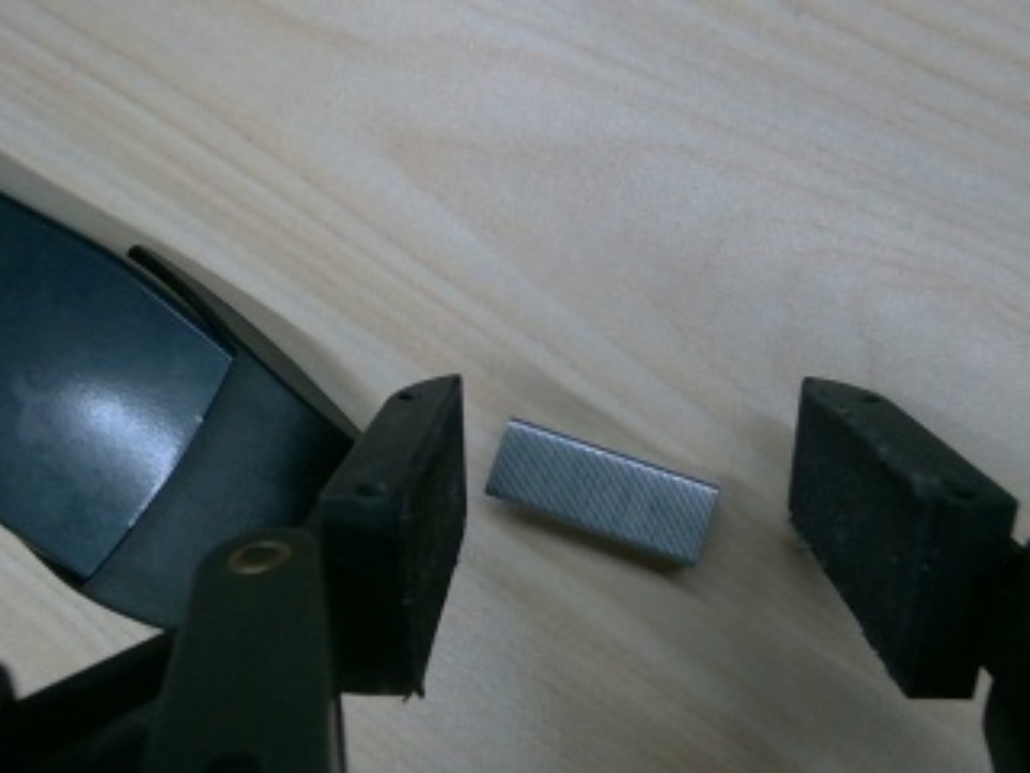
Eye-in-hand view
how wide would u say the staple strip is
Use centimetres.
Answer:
1.2 centimeters
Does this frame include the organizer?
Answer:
no
